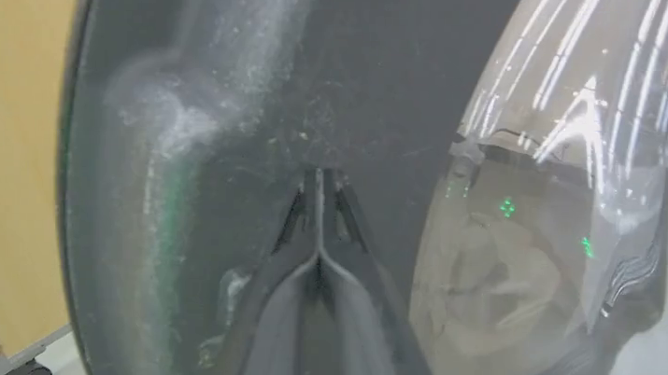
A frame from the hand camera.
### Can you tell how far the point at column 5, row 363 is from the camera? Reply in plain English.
Relative to the camera, the point at column 5, row 363 sits at a depth of 66 centimetres.

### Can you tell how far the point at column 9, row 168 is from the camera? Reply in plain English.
Relative to the camera, the point at column 9, row 168 sits at a depth of 58 centimetres.

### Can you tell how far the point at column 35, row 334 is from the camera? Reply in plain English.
Relative to the camera, the point at column 35, row 334 sits at a depth of 68 centimetres.

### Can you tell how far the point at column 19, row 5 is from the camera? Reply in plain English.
Relative to the camera, the point at column 19, row 5 sits at a depth of 52 centimetres.

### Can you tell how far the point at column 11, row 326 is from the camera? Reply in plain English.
Relative to the camera, the point at column 11, row 326 sits at a depth of 65 centimetres.

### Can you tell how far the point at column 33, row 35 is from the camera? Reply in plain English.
Relative to the camera, the point at column 33, row 35 sits at a depth of 54 centimetres.

